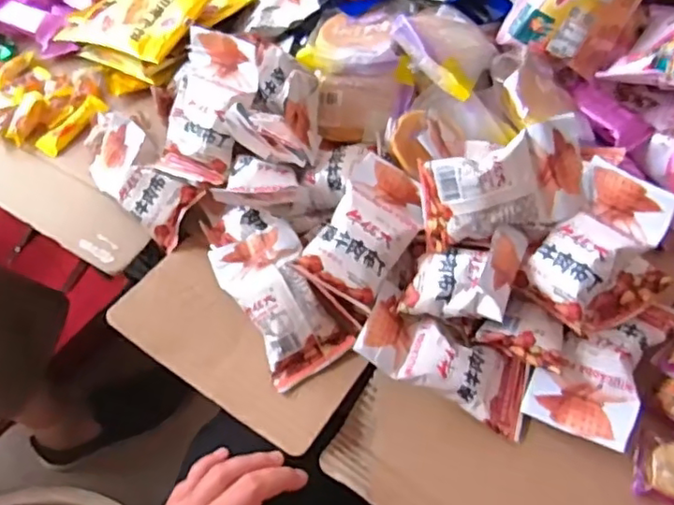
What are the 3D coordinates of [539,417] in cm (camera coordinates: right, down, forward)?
(15.9, 12.9, 47.7)

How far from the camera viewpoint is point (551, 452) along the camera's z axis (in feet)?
1.546

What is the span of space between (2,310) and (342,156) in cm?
42.0

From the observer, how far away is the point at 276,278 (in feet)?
1.689

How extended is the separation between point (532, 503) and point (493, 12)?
0.462 metres

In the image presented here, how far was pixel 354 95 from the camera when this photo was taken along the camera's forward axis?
58.5 centimetres

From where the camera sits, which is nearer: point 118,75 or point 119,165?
point 119,165

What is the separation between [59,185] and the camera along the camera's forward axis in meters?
0.646

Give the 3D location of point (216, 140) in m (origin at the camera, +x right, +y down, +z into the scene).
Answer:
(-0.111, -0.103, 0.563)

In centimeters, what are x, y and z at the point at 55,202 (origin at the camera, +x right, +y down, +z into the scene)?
(-29.6, -5.3, 64.1)

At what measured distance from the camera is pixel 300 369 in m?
0.509

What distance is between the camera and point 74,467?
3.239ft

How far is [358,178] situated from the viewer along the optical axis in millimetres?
519

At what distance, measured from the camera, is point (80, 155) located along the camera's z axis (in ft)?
2.137

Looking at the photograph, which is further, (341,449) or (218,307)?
(218,307)

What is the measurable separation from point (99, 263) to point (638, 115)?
21.57 inches

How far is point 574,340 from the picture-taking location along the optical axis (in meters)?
0.485

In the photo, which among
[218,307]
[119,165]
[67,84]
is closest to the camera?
[218,307]

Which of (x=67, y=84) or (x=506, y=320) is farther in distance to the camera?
(x=67, y=84)

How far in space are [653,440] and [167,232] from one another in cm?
45.3

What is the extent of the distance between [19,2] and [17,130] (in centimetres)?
20.8

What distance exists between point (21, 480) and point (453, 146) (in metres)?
0.871

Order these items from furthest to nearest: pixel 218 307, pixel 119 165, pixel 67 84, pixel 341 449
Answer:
1. pixel 67 84
2. pixel 119 165
3. pixel 218 307
4. pixel 341 449
